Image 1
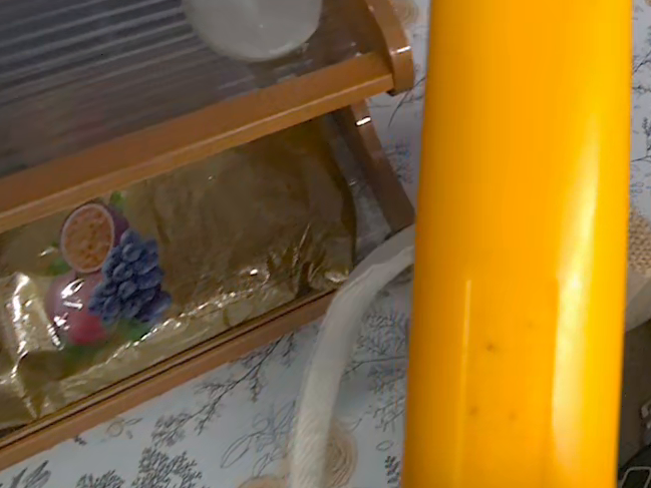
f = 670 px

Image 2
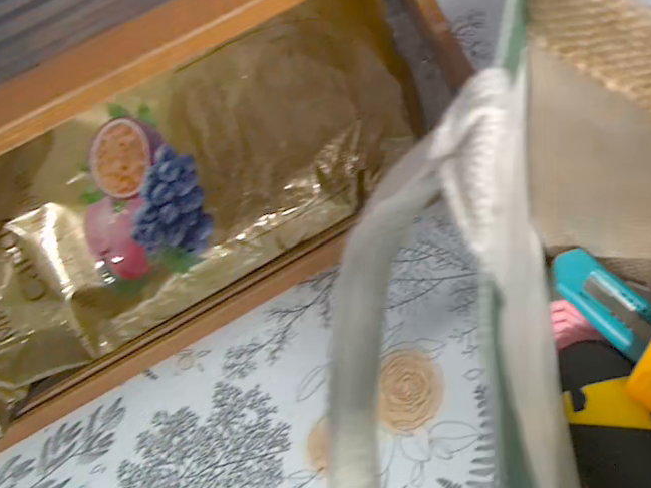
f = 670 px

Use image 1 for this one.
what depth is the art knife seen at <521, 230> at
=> The depth is 7.6 cm.
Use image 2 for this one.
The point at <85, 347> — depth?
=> Approximately 36.9 cm.
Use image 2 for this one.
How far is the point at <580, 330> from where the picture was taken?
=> I'd estimate 30.4 cm.
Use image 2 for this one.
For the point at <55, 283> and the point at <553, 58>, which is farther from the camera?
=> The point at <55, 283> is the farther one.
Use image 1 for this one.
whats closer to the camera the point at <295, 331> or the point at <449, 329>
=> The point at <449, 329> is nearer.
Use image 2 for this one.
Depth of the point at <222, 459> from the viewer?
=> Depth: 37.0 cm.
